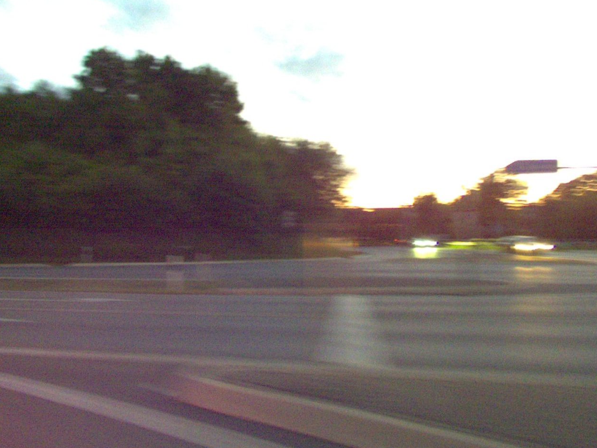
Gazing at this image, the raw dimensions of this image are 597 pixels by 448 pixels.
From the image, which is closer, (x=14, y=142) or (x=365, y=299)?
(x=365, y=299)

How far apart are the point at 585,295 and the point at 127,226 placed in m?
27.5

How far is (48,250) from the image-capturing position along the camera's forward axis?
3059 cm

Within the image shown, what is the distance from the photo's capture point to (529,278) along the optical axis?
18.2 meters

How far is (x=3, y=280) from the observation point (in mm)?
18632

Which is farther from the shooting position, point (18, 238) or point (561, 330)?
point (18, 238)

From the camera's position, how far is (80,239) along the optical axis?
31.7 metres

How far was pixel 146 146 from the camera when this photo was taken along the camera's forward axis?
38.7 metres

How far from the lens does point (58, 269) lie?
84.3ft

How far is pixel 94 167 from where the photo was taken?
117 ft

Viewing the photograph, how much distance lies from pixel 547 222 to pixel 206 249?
204ft

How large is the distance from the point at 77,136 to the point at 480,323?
138 feet

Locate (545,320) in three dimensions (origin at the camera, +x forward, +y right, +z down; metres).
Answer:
(8.72, 4.24, 1.62)

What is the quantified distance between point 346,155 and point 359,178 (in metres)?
2.79

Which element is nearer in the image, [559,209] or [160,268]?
[160,268]

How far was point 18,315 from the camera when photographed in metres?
9.36

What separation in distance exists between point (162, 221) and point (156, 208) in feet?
3.45

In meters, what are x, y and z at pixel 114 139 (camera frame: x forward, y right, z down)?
(40.16, -16.07, -7.17)

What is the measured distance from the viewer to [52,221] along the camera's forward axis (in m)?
32.3

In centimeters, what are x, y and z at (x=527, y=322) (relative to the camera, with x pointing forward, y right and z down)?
(840, 380, 162)

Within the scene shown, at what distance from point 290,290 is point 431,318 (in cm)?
520

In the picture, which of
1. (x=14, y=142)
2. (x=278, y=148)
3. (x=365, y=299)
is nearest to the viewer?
(x=365, y=299)

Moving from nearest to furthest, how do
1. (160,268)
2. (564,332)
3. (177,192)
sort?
(564,332), (160,268), (177,192)
